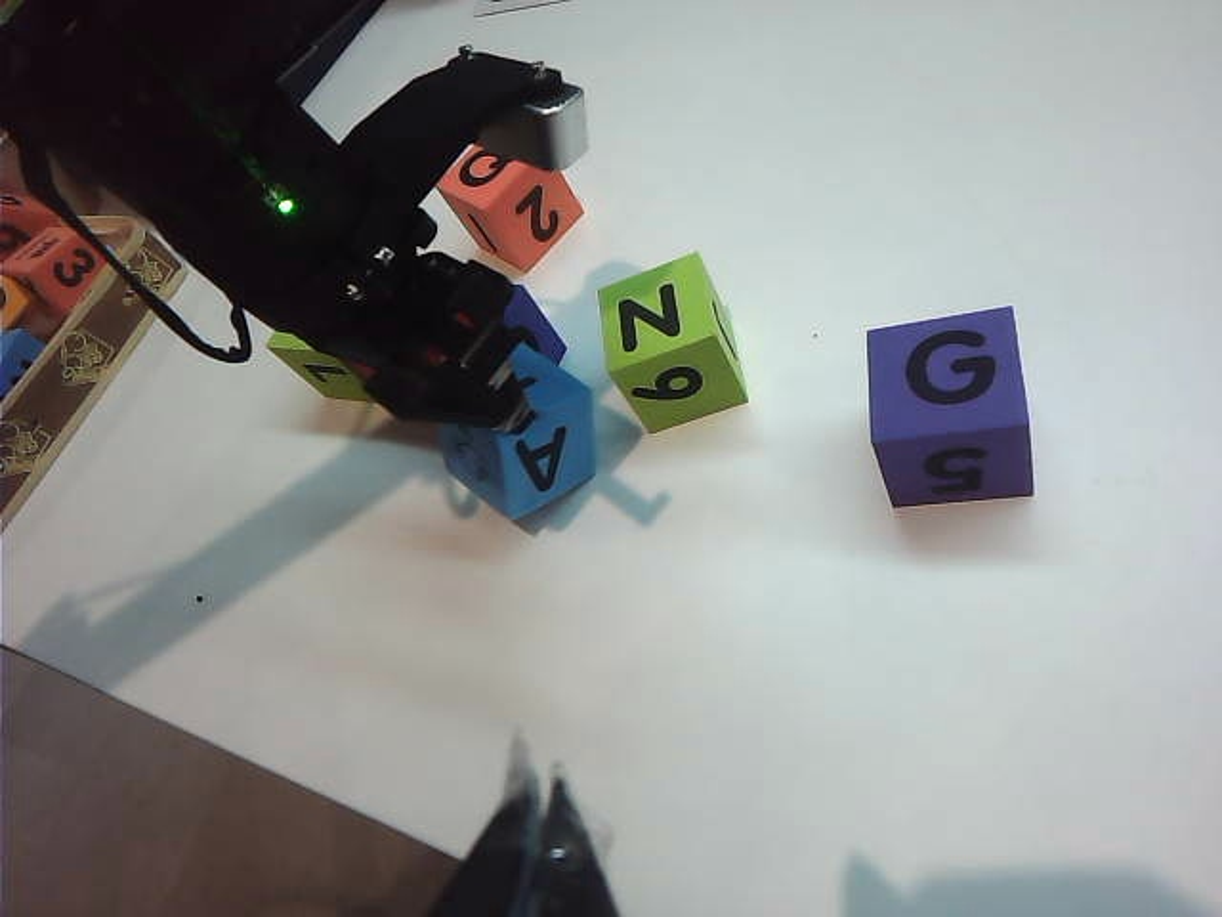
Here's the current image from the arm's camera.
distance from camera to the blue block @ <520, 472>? roughly 36.8 cm
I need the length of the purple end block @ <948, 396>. roughly 6.9 cm
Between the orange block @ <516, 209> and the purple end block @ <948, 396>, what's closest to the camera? the purple end block
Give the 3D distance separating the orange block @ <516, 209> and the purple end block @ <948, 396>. roughly 27.4 cm
